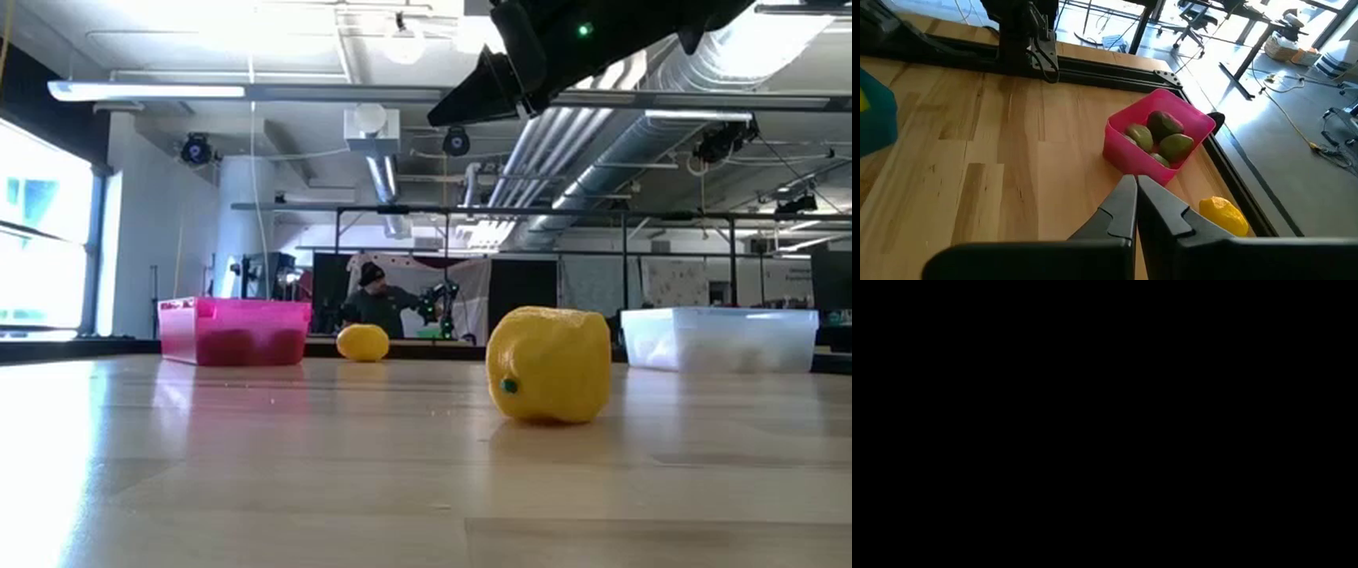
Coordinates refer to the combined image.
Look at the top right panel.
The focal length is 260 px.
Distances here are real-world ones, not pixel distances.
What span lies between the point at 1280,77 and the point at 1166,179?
4.20m

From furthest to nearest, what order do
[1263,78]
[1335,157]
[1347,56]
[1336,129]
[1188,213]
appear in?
[1347,56] → [1263,78] → [1336,129] → [1335,157] → [1188,213]

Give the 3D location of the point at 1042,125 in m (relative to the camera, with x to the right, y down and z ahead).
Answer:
(-0.108, -0.023, 0.433)

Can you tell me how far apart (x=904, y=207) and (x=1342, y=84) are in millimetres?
5866

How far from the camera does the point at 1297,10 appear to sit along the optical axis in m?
4.06

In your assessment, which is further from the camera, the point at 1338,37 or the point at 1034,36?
the point at 1338,37

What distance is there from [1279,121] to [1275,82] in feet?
3.60

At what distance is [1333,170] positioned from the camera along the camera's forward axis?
90.74 inches

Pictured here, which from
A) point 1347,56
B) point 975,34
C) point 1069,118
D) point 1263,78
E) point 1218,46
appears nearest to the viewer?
point 1069,118

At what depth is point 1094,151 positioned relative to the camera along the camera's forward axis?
0.42 metres

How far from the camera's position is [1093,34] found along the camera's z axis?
114.29 inches

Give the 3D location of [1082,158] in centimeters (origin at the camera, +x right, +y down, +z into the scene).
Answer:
(-4.1, 2.8, 40.7)

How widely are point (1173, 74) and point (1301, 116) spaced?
3.04 metres

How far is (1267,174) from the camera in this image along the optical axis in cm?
198.7

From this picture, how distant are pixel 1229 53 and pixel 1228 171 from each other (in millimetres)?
3797

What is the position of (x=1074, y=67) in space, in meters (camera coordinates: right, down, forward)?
(-0.074, -0.157, 0.575)

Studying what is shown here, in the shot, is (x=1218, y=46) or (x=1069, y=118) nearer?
(x=1069, y=118)

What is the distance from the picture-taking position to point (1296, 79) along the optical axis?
385.2 centimetres

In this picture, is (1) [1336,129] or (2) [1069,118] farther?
(1) [1336,129]

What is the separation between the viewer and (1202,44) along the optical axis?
3.45 meters

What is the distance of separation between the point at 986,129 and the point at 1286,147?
2.67 m

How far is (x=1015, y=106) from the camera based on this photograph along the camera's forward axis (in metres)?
0.45

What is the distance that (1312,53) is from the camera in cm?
432.2
